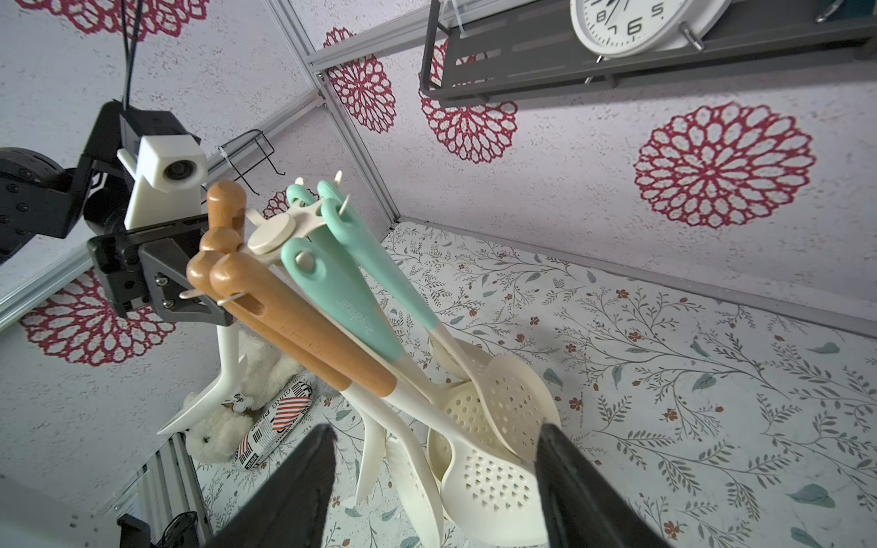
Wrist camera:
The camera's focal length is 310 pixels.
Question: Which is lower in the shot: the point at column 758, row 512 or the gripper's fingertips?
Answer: The point at column 758, row 512.

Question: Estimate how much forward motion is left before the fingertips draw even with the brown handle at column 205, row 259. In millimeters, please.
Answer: Approx. 77 millimeters.

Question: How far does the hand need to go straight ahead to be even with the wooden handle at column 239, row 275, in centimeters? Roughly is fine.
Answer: Approx. 7 centimeters.

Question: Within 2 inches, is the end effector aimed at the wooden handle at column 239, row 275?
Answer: No.

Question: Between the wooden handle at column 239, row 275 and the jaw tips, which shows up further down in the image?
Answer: The jaw tips.

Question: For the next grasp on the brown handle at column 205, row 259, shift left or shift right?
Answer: Left.

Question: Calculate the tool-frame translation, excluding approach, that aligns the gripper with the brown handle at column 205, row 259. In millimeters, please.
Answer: 117 millimeters to the left and 23 millimeters up.

